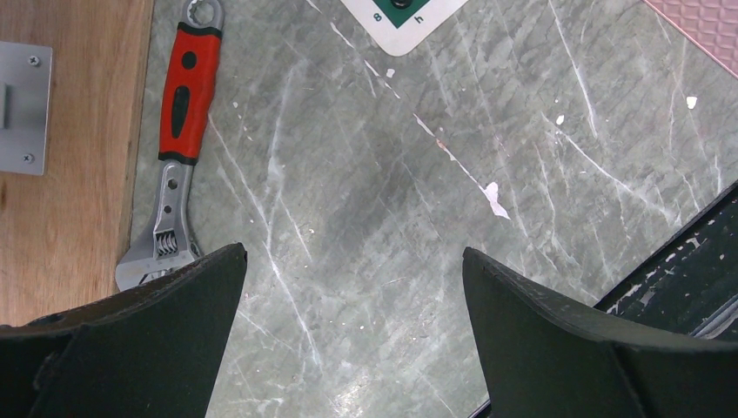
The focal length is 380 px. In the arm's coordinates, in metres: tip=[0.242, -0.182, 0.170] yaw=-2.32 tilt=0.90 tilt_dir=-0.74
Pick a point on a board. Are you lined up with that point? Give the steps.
Board: pixel (65, 208)
Spot straight below the gripper: (361, 234)
Gap right in the picture: about -0.237 m
Gap up in the picture: about 0.018 m
Picture right, in the arm's axes = (cos(yaw), sin(yaw)) = (cos(-2.32), sin(-2.32)) = (-0.681, -0.732)
Picture up, in the arm's axes = (-sin(yaw), cos(yaw)) = (0.732, -0.681)
Move = gap right * picture right + gap up * picture up = -0.237 * (-0.681, -0.732) + 0.018 * (0.732, -0.681) = (0.175, 0.161) m
Goal = tip + move = (0.242, -0.182) + (0.175, 0.161) = (0.417, -0.021) m
Distance to move = sqrt(0.175^2 + 0.161^2) = 0.238 m
Lined up (within 0.02 m)? 0.238 >= 0.02, so no
